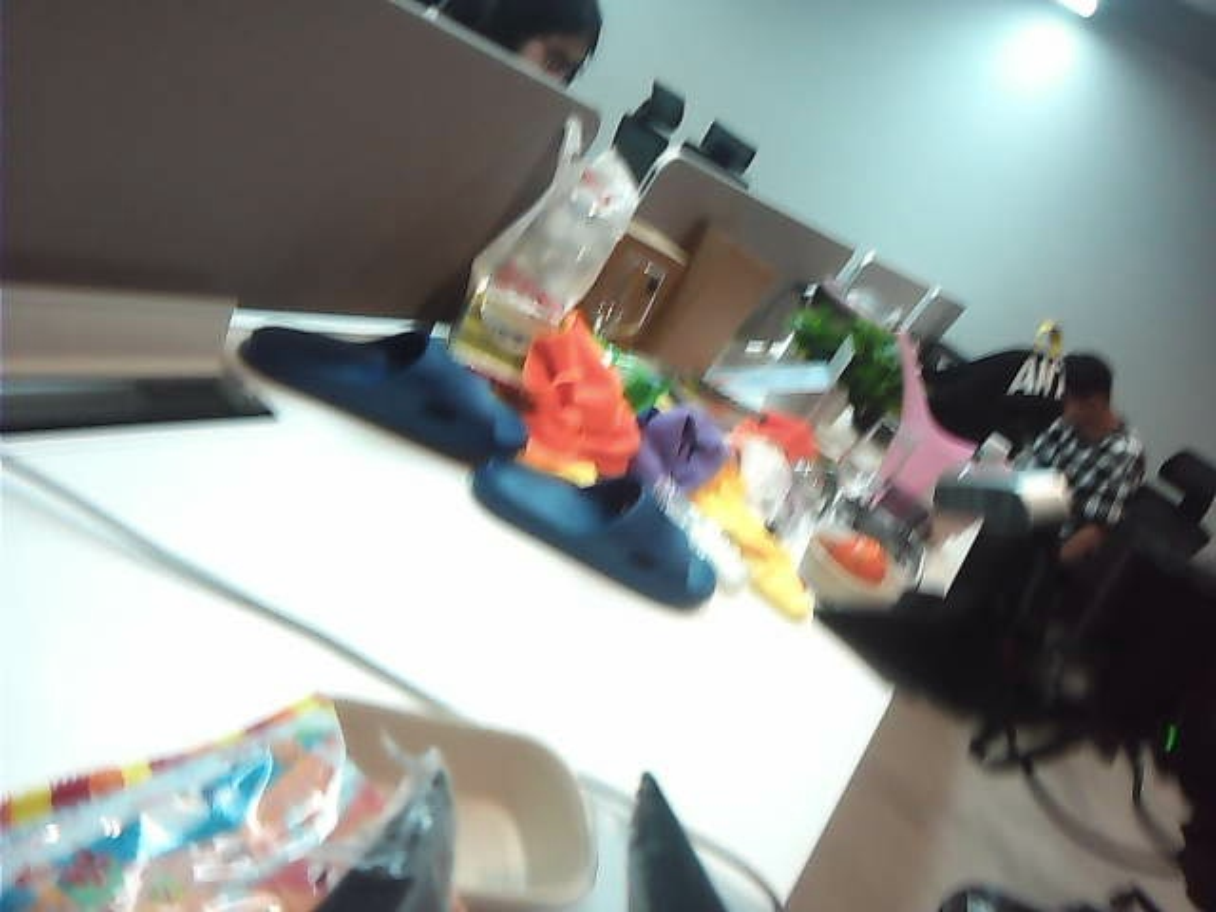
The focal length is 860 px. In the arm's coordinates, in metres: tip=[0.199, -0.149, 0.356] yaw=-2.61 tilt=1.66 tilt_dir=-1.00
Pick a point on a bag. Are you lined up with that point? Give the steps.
Bag: pixel (173, 816)
Spot straight below the gripper: below the picture
Gap right in the picture ≈ -0.053 m
Gap up in the picture ≈ 0.126 m
Picture right, in the arm's axes = (cos(yaw), sin(yaw)) = (cos(-2.61), sin(-2.61)) = (-0.862, -0.507)
Picture up, in the arm's axes = (-sin(yaw), cos(yaw)) = (0.507, -0.862)
Move = gap right × picture right + gap up × picture up = -0.053 × (-0.862, -0.507) + 0.126 × (0.507, -0.862) = (0.110, -0.082) m
Target = tip + move = (0.199, -0.149) + (0.110, -0.082) = (0.309, -0.231) m
Length of the move = √(0.110² + (-0.082)²) = 0.137 m
Lined up (within 0.02 m)? 0.137 ≥ 0.02, so no
